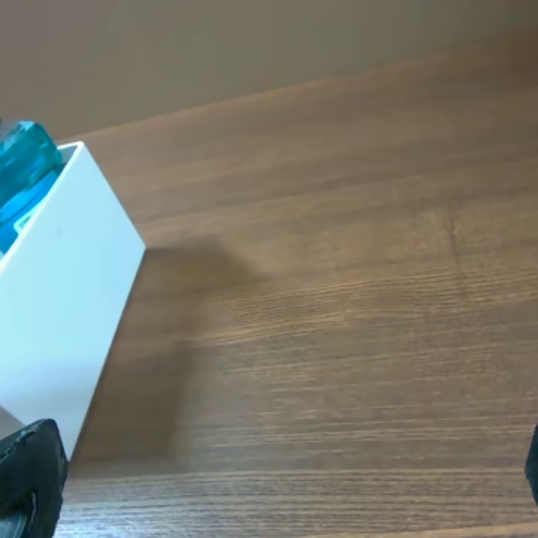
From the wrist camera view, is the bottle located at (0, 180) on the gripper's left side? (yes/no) yes
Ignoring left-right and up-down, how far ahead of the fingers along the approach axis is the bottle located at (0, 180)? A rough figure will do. 0.20 meters
